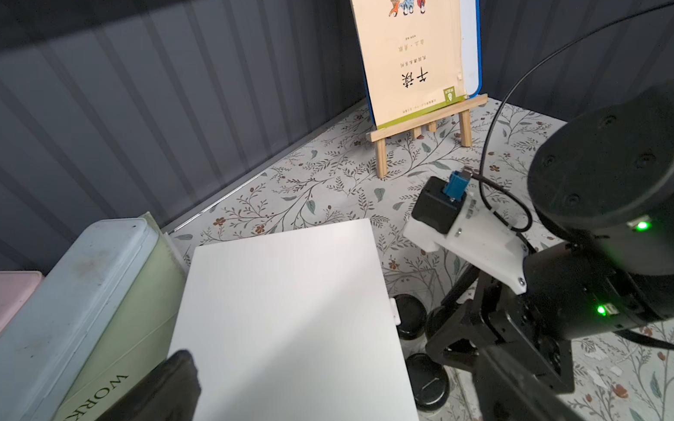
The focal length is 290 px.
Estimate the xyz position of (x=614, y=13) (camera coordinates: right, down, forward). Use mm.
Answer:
(468, -313, 484)

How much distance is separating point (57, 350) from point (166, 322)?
8.0 cm

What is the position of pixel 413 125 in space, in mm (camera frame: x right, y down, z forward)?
(124, -130, 470)

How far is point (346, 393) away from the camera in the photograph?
18.6 cm

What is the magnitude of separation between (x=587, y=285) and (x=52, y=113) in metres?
0.539

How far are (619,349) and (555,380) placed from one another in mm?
209

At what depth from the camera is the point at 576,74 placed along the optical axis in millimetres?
566

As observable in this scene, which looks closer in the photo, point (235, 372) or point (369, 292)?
point (235, 372)

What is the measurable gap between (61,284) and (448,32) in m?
0.572

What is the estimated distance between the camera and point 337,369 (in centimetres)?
19.5

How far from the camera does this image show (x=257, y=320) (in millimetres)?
220

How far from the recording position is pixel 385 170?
0.510 metres

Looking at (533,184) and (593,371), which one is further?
(593,371)

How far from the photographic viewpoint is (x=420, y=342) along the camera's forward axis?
1.111 ft

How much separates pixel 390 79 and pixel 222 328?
387 mm

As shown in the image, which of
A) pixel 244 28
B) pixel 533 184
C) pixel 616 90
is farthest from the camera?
pixel 616 90

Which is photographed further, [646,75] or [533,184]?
[646,75]

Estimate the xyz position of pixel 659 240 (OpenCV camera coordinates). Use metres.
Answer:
(0.141, 0.012, 0.129)

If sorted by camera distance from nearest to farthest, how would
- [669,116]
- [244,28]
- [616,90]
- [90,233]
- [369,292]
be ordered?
[669,116]
[369,292]
[90,233]
[244,28]
[616,90]

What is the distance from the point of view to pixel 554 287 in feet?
0.621

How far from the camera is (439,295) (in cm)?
37.2

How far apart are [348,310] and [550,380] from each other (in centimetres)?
13.4

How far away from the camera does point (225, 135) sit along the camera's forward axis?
20.36 inches
